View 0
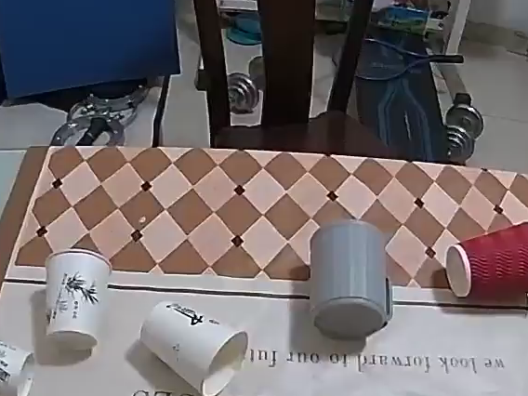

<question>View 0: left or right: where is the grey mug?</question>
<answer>right</answer>
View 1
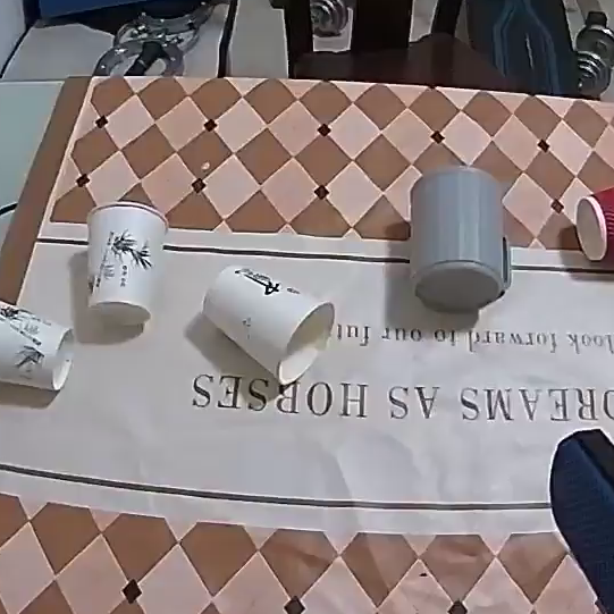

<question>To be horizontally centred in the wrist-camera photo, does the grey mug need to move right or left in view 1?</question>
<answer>left</answer>
